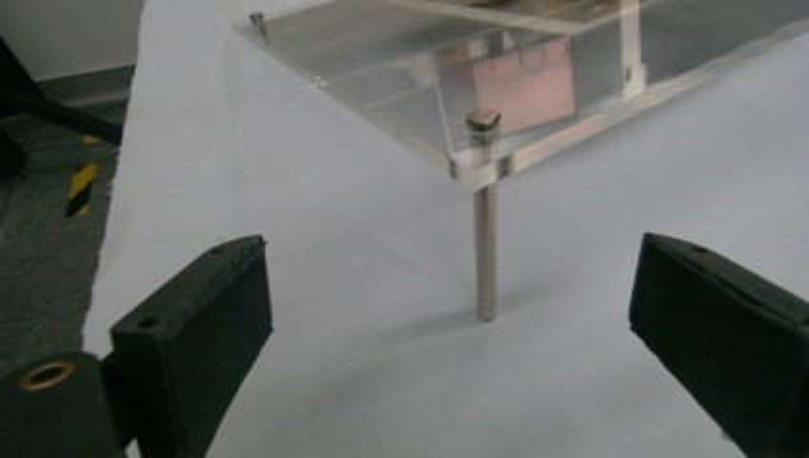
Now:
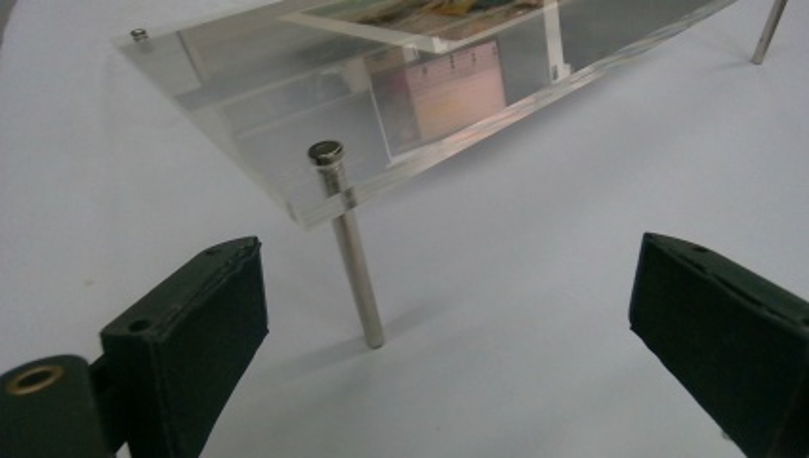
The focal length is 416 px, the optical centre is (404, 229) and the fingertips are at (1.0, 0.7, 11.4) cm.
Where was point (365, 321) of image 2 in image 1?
[481, 293]
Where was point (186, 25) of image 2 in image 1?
[297, 9]
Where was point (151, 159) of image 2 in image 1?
[270, 131]
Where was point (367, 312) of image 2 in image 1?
[486, 283]
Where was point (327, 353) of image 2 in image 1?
[440, 322]
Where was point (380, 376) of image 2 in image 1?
[488, 350]
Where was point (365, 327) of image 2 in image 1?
[480, 299]
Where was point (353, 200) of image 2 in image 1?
[508, 168]
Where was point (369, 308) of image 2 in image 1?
[489, 279]
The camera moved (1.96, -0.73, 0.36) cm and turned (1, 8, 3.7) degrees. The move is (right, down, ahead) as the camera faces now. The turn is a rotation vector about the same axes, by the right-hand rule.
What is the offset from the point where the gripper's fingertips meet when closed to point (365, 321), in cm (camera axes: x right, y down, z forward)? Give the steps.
In image 1: (481, 293)
Lens distortion: small
Without the rotation = (481, 293) rotated by (-1, -8, -3.7) degrees = (426, 296)
Shift in x = 426 - 365 = 61 px
Pixels from centre = 426 - 404 = 22 px
Depth = (focal length · move right - pixels from centre · move ahead) / shift = (416 · 1.96 - 22 · 0.36) / 61 = (815.36 - 7.92) / 61 = 807.44 / 61 = 13.2 cm
Right of the camera = (x - centre x) · depth / focal length = (365 - 404) · 13.2 / 416 = -1.2 cm
Down from the camera = (y - centre y) · depth / focal length = (321 - 229) · 13.2 / 416 = 2.9 cm
Offset = (right, down, depth) - fingertips = (-1.2, 2.9, 13.2) - (1.0, 0.7, 11.4) = (-2.2, 2.2, 1.8) cm
If I closed now, would that point be between the fingertips? no
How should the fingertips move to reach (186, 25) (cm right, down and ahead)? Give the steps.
In image 1: (297, 9)
Lens distortion: small
Without the rotation = (297, 9) rotated by (-1, -8, -3.7) degrees = (219, 17)
Shift in x = 219 - 186 = 33 px
Pixels from centre = 219 - 404 = -185 px
Depth = (focal length · move right - pixels from centre · move ahead) / shift = (416 · 1.96 - (-185) · 0.36) / 33 = (815.36 - (-66.6)) / 33 = 881.96 / 33 = 26.7 cm
Right of the camera ≈ -14.2 cm
Down from the camera ≈ -13.2 cm
Offset = (right, down, depth) - fingertips = (-14.2, -13.2, 26.7) - (1.0, 0.7, 11.4) = (-15.2, -13.9, 15.3) cm
If I closed now, would that point be between the fingertips? no
